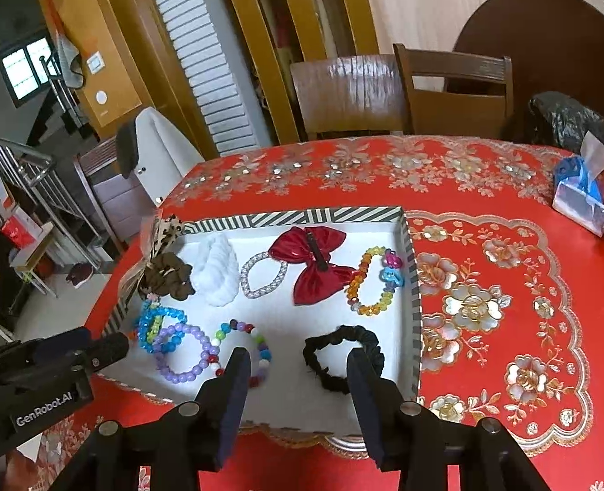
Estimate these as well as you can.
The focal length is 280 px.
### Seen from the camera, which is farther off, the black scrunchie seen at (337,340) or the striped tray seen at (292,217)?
the striped tray

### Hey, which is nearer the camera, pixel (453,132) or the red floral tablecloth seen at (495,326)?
the red floral tablecloth seen at (495,326)

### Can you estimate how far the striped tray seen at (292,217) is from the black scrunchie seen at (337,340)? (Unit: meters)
0.154 m

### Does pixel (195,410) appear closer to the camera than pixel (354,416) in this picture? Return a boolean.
true

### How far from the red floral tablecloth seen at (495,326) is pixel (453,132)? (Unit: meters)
0.752 m

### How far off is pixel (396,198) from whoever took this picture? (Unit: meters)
0.362 m

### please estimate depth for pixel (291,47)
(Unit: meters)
0.871 m

